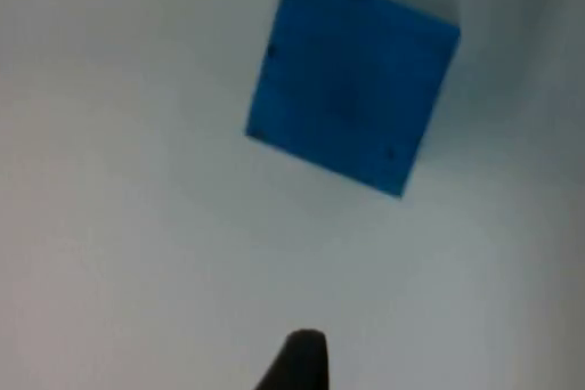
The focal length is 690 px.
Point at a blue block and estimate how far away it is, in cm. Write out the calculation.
Pixel: (355, 63)
Edges: (268, 47), (430, 112)
Apparent size = √((430 - 268)² + (112 - 47)²) = 175 px
Real size ≈ 4.9 cm
Depth = focal length · real size / apparent size = 690 · 4.9 / 175 = 19.3 cm
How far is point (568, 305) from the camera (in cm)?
25.2
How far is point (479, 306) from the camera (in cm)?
25.7
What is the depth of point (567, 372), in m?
0.257
